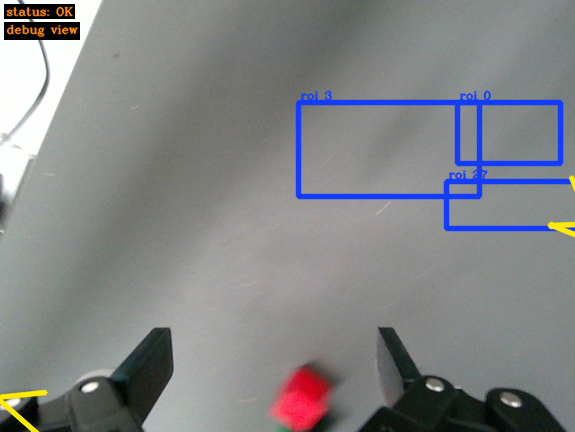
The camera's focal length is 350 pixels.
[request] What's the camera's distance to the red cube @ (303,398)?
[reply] Approx. 0.327 m.
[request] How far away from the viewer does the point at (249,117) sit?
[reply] Approx. 0.301 m.
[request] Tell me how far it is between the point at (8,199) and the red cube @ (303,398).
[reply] Approx. 0.361 m.
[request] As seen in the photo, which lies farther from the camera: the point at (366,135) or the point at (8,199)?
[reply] The point at (8,199).
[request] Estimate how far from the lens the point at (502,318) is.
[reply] Approx. 0.304 m.
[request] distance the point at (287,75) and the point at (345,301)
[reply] Approx. 0.208 m.
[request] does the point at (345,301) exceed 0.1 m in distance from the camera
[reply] Yes.
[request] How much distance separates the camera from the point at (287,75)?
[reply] Approx. 0.288 m.
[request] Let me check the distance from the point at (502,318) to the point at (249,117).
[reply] Approx. 0.284 m.
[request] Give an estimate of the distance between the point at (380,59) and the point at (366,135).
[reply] Approx. 0.059 m.
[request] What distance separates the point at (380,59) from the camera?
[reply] Approx. 0.273 m.
